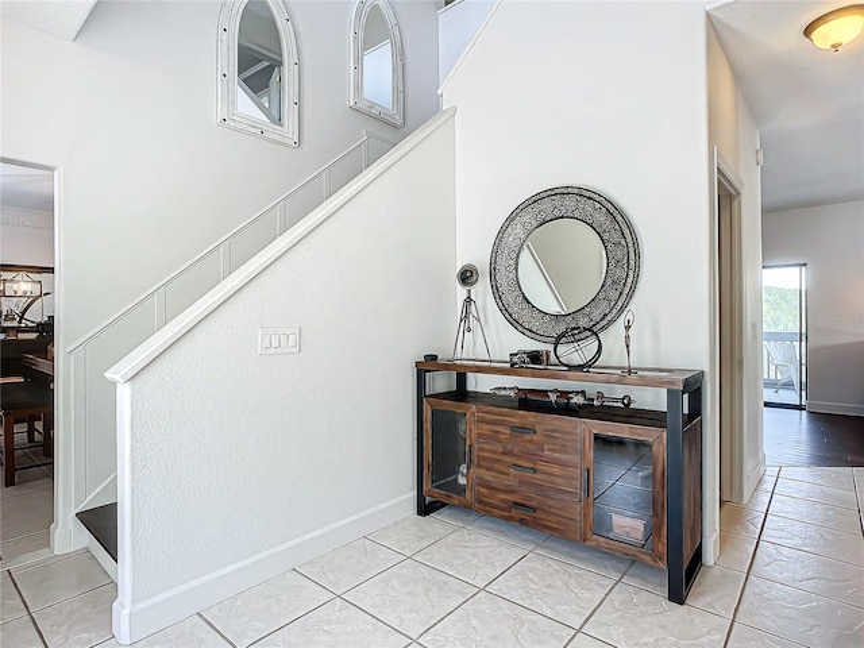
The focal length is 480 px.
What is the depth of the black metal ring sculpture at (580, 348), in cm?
274.2
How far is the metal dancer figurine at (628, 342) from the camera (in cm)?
258.0
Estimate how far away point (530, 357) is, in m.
2.62
